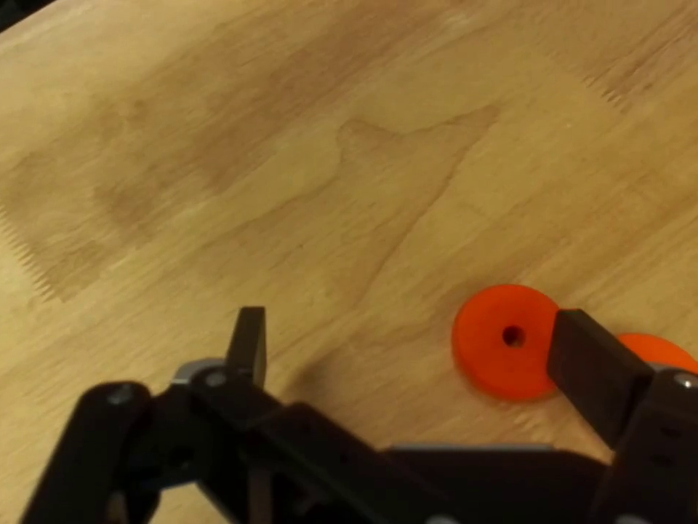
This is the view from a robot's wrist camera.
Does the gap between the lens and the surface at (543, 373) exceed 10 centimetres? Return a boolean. True
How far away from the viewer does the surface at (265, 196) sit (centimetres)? I'd say 20.6 centimetres.
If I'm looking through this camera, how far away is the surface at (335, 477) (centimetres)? I'd say 8.0 centimetres.
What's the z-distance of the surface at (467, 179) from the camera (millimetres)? Its depth is about 207 millimetres.
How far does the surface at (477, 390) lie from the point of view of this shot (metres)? Maybe 0.176 metres.
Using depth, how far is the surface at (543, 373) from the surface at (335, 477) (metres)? The distance is about 0.108 metres.
